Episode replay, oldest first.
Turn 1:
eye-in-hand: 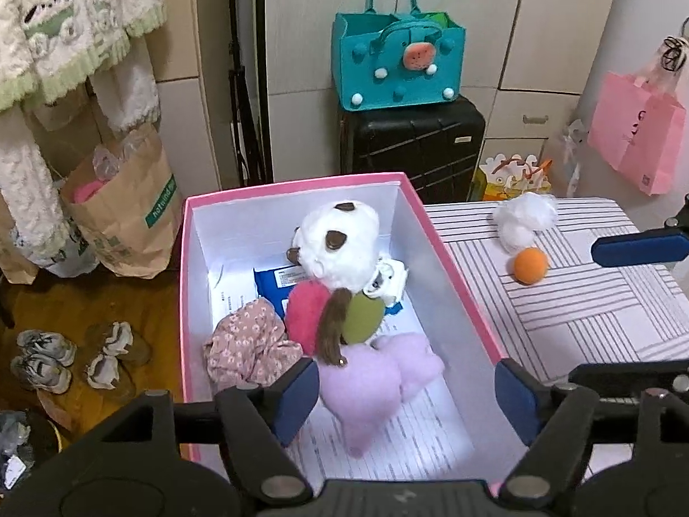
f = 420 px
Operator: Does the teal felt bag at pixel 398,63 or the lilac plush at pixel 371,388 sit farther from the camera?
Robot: I think the teal felt bag.
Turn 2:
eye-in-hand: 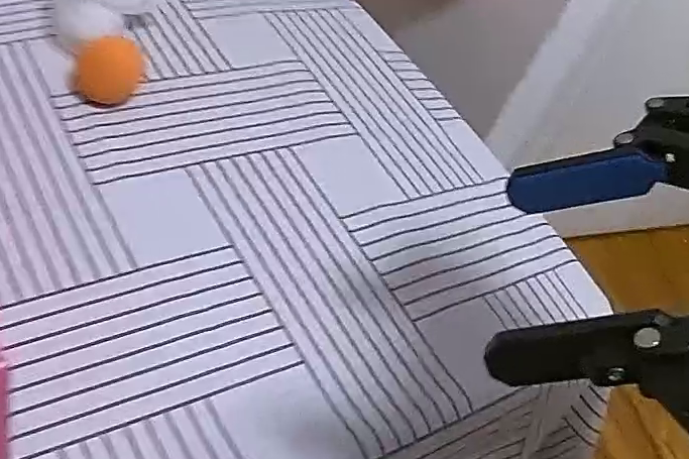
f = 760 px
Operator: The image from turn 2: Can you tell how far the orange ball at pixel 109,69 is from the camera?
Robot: The depth is 16.2 inches.
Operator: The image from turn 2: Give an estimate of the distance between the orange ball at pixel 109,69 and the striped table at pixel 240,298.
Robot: I get 6.1 inches.
